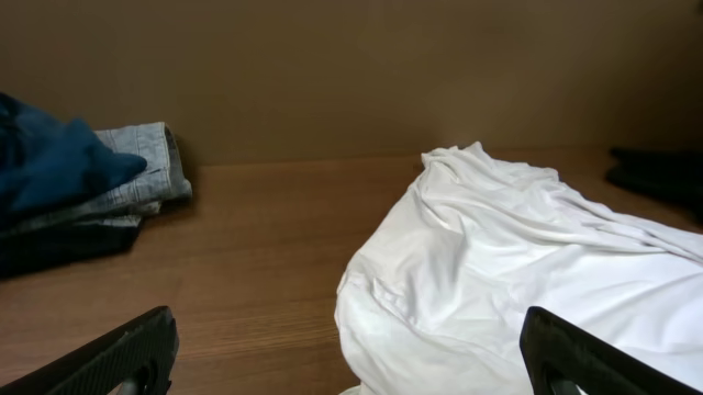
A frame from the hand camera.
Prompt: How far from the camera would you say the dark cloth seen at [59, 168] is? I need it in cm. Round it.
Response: Approximately 37 cm.

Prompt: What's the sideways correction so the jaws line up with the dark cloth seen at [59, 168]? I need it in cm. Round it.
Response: 30 cm left.

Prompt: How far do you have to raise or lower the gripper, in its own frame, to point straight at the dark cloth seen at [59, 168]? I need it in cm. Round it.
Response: 6 cm down.

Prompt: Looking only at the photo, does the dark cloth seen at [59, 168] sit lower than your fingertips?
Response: No.

